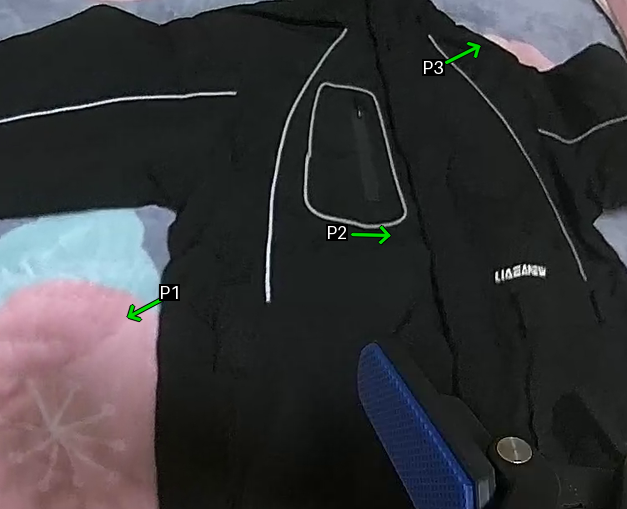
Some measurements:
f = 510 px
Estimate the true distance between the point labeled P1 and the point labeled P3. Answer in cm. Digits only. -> 55.5
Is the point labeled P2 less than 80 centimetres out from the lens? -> Yes
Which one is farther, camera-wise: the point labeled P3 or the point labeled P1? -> point labeled P3
